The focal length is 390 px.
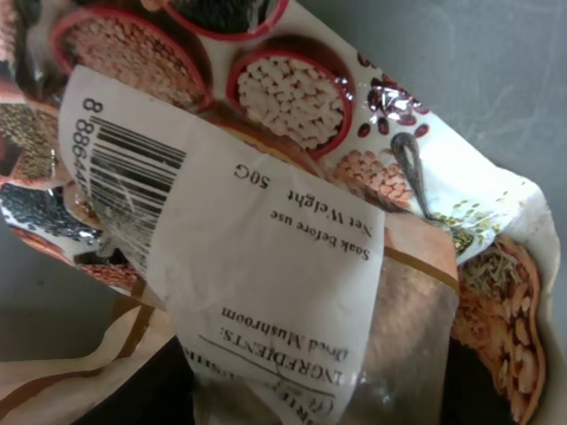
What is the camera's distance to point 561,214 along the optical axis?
0.260ft

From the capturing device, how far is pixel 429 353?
6.9cm

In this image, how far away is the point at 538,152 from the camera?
75 mm

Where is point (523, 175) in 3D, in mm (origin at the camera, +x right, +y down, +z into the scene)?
(51, -8, 78)

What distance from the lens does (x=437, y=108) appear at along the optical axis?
7.8 centimetres

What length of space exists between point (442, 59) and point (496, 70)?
1.1 centimetres

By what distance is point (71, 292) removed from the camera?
0.116 m

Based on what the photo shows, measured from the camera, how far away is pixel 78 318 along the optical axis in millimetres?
120

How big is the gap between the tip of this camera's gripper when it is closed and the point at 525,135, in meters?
0.070

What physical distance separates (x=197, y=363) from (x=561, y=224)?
81 millimetres

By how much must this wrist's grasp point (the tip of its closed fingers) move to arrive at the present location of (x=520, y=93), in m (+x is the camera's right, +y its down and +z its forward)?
(0.043, -0.057, -0.023)

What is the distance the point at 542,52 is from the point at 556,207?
3.2cm

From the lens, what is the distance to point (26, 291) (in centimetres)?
11.9

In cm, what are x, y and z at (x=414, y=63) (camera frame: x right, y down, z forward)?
(2.6, -3.0, 7.5)

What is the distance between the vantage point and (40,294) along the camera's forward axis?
0.389 ft

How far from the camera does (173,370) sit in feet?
0.231

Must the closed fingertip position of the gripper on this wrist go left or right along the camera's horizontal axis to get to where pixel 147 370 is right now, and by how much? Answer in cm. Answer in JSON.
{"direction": "left", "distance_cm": 2.8}

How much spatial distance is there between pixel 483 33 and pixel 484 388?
0.065 m

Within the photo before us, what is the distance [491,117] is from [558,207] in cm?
2.5

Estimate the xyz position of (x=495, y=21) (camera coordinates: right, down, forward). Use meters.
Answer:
(0.040, -0.036, 0.069)

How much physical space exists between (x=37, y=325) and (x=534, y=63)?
151 millimetres
